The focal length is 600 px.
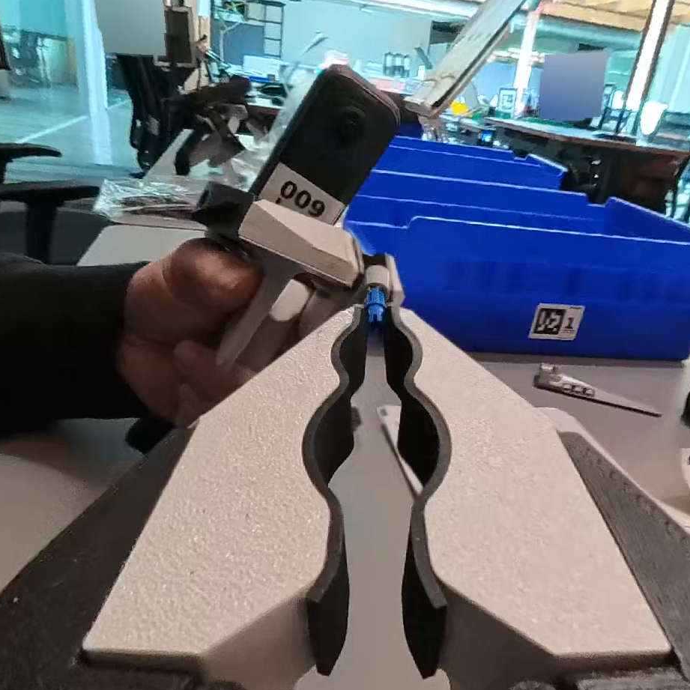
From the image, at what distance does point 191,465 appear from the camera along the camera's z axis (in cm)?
8.8

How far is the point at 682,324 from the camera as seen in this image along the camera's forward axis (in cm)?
48.1

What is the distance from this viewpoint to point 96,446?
1.004ft

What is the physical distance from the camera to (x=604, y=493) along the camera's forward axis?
8.1 centimetres

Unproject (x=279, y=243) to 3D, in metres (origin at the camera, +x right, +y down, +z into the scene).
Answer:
(-0.019, -0.030, 0.187)

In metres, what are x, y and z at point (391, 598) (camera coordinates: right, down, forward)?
(0.019, 0.100, 0.232)

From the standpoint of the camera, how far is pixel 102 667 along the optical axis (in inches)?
2.47

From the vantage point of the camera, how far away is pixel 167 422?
0.283 metres

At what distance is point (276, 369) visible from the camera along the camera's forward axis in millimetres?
110

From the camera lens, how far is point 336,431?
10.3 centimetres

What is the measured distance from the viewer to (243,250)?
22.9cm

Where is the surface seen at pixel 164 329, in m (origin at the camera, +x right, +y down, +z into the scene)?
(-0.078, -0.005, 0.269)
